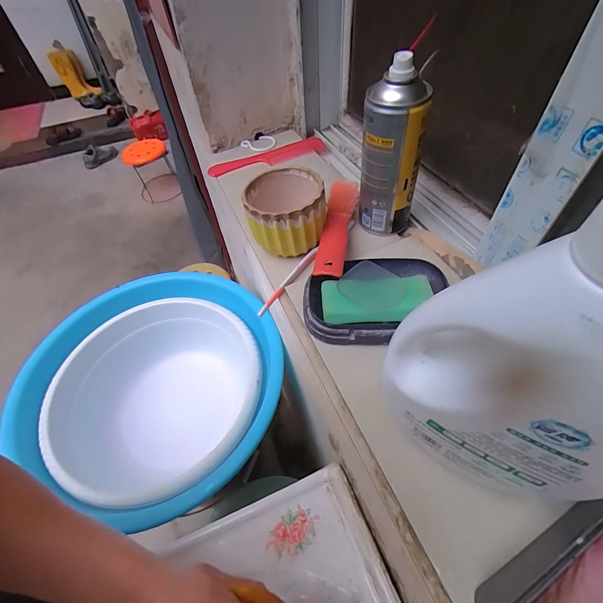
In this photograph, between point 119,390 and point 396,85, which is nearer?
point 396,85

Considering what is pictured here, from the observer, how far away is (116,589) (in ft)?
0.849

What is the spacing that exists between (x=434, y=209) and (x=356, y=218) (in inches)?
4.46

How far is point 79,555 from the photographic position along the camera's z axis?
0.867ft

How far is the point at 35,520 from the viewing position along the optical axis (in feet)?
0.881

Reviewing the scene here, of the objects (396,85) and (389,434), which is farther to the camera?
(396,85)

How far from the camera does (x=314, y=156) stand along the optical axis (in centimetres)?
56.2

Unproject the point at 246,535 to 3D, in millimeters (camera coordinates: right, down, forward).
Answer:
(-68, 290, 395)

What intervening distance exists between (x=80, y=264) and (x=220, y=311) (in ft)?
5.128

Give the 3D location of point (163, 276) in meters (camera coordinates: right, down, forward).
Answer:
(-0.311, -0.055, 0.722)

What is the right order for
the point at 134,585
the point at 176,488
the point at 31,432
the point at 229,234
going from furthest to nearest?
the point at 229,234 > the point at 31,432 > the point at 176,488 > the point at 134,585

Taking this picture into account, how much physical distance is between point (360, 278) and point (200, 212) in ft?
4.008

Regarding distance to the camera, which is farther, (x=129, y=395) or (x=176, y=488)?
(x=129, y=395)

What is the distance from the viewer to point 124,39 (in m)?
1.908

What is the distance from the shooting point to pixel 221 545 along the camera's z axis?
388 millimetres

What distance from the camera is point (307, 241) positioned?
15.46 inches

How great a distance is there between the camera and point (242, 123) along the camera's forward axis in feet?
1.903

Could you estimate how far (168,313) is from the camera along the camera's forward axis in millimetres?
729

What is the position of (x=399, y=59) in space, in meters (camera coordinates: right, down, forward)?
(0.090, -0.221, 0.292)

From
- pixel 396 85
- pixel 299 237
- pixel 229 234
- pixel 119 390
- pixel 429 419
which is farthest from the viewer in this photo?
pixel 229 234

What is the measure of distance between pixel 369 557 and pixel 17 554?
0.346 meters

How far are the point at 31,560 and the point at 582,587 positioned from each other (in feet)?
1.273

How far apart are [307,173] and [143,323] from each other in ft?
1.754
